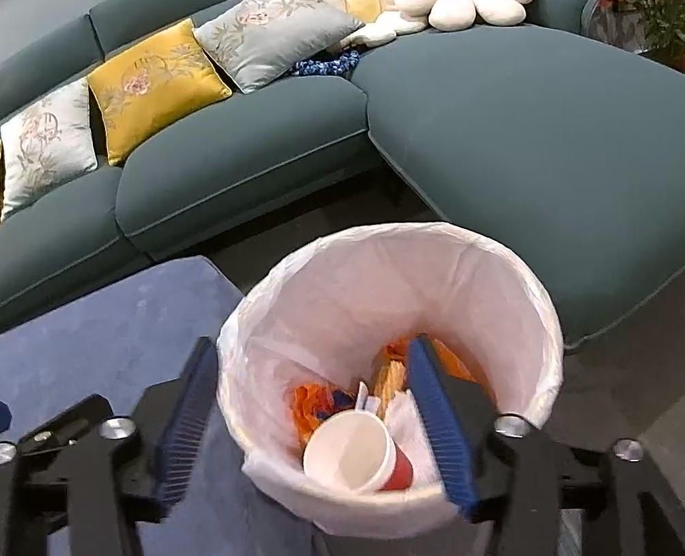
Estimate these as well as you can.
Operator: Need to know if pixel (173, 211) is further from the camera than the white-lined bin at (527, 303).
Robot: Yep
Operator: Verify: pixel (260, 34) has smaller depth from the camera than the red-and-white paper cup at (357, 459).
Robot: Nope
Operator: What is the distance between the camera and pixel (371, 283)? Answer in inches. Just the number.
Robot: 16.2
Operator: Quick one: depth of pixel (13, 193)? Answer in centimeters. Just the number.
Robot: 106.1
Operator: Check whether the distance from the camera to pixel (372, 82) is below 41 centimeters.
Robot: Nope
